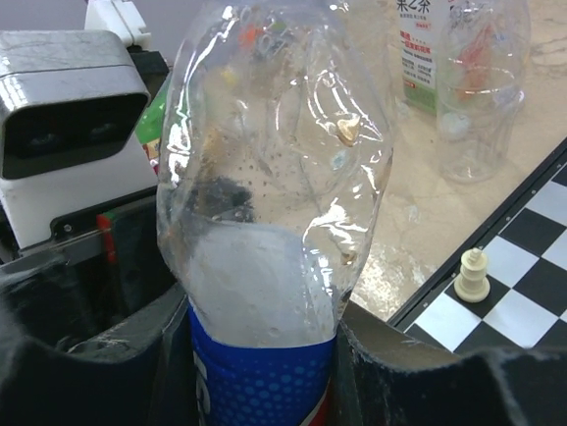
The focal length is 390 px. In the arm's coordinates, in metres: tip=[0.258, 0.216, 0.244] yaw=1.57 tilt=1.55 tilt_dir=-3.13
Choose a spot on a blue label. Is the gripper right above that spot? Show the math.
Blue label: pixel (263, 403)
Spot straight below the gripper: (361, 410)
Error right in the image ≈ 0.016 m, ignoring height (the point only appears left of the landing spot because of the viewpoint)
Error up in the image ≈ -0.057 m
Image right, in the arm's axes = (cos(yaw), sin(yaw)) = (cos(1.57), sin(1.57)) = (0.001, 1.000)
Image up, in the arm's axes = (-sin(yaw), cos(yaw)) = (-1.000, 0.001)
Move = error right × image right + error up × image up = 0.016 × (0.001, 1.000) + (-0.057) × (-1.000, 0.001) = (0.057, 0.016) m
New position = tip + move = (0.258, 0.216) + (0.057, 0.016) = (0.315, 0.232) m
Length of the move = √(0.057² + 0.016²) = 0.059 m
Lined up (within 0.02 m)? 0.059 ≥ 0.02, so no
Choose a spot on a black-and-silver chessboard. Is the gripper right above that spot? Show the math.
Black-and-silver chessboard: pixel (522, 239)
Spot straight below the gripper: (361, 410)
Error right in the image ≈ 0.157 m
Error up in the image ≈ 0.115 m
Image right, in the arm's axes = (cos(yaw), sin(yaw)) = (cos(1.57), sin(1.57)) = (0.001, 1.000)
Image up, in the arm's axes = (-sin(yaw), cos(yaw)) = (-1.000, 0.001)
Move = error right × image right + error up × image up = 0.157 × (0.001, 1.000) + 0.115 × (-1.000, 0.001) = (-0.115, 0.157) m
New position = tip + move = (0.258, 0.216) + (-0.115, 0.157) = (0.143, 0.373) m
Length of the move = √((-0.115)² + 0.157²) = 0.195 m
Lined up (within 0.02 m)? 0.195 ≥ 0.02, so no
